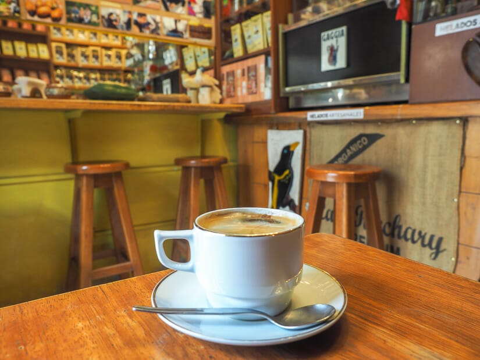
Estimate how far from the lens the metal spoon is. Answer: 0.328 m.
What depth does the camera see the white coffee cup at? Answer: 0.326 m.
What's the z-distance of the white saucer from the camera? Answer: 0.321 m.
